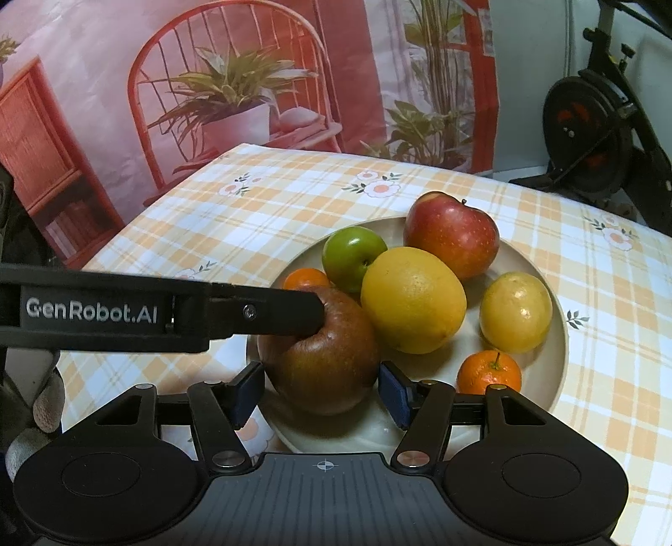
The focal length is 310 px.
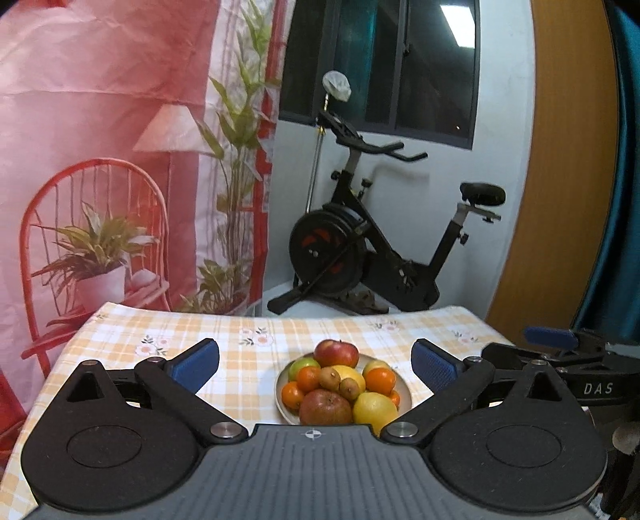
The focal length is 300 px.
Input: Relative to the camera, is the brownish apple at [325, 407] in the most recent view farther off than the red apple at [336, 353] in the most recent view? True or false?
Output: False.
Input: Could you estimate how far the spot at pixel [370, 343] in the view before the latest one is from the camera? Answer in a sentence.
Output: From where the picture was taken, the spot at pixel [370, 343] in the view before the latest one is about 5 in away.
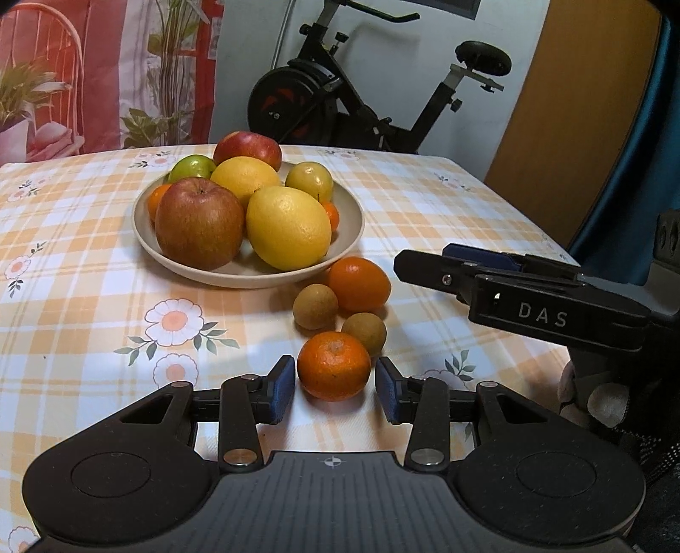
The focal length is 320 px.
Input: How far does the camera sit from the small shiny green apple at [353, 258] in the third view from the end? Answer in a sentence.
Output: The distance between the camera and the small shiny green apple at [353, 258] in the third view from the end comes out to 8 in.
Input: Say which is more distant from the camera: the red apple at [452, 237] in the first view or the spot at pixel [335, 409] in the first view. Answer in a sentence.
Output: Checking the red apple at [452, 237] in the first view against the spot at pixel [335, 409] in the first view, the farther from the camera turns out to be the red apple at [452, 237] in the first view.
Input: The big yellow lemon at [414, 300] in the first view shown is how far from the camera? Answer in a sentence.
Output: The photo places the big yellow lemon at [414, 300] in the first view shown at a depth of 6 in.
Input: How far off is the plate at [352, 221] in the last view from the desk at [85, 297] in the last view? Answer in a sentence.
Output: The actual distance between the desk at [85, 297] in the last view and the plate at [352, 221] in the last view is close to 9 in.
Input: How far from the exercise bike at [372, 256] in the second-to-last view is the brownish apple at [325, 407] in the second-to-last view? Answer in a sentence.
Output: The distance separating the brownish apple at [325, 407] in the second-to-last view and the exercise bike at [372, 256] in the second-to-last view is roughly 46 in.
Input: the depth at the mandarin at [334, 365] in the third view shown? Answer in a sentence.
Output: Along the camera's viewing axis, the mandarin at [334, 365] in the third view shown is 6 in out.
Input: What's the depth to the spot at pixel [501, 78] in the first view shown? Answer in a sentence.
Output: The spot at pixel [501, 78] in the first view shown is at a depth of 35 in.
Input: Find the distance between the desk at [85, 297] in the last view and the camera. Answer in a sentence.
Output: Looking through the camera, the desk at [85, 297] in the last view is about 7 in away.
